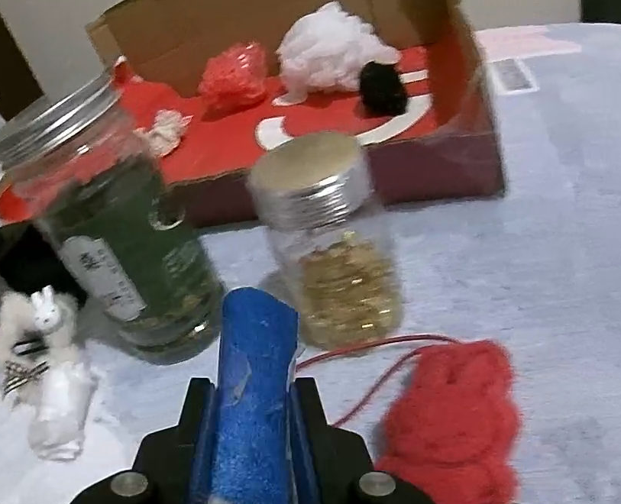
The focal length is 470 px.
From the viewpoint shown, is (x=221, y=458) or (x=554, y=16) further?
(x=554, y=16)

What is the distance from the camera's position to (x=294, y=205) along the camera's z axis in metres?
0.14

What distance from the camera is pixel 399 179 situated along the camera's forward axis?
0.23 m

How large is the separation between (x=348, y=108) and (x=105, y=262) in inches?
9.50

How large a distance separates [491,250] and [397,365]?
72 millimetres

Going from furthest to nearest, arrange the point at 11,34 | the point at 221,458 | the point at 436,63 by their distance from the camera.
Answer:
the point at 11,34, the point at 436,63, the point at 221,458

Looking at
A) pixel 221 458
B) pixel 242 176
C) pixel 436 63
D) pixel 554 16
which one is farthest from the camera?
pixel 554 16

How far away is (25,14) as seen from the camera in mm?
1285

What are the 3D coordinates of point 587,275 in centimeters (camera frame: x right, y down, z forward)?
(11.7, 0.8, 17.4)

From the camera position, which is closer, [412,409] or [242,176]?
[412,409]

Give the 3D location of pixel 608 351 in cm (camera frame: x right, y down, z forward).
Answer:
(11.1, 3.4, 14.6)

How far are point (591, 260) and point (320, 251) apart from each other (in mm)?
122

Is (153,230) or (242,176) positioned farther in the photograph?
(242,176)

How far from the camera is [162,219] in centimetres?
17.9

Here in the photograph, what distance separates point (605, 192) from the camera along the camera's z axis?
20.6 cm

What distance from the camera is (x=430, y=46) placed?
406 mm

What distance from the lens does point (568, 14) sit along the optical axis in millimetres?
1063

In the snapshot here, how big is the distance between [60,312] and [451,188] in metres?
0.21

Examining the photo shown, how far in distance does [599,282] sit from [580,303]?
0.02 metres

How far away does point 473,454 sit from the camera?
11.1 cm

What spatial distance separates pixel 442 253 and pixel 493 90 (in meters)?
0.18

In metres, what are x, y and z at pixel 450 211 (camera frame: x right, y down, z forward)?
(0.071, -0.021, 0.231)

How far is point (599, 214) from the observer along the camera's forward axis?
0.20 metres
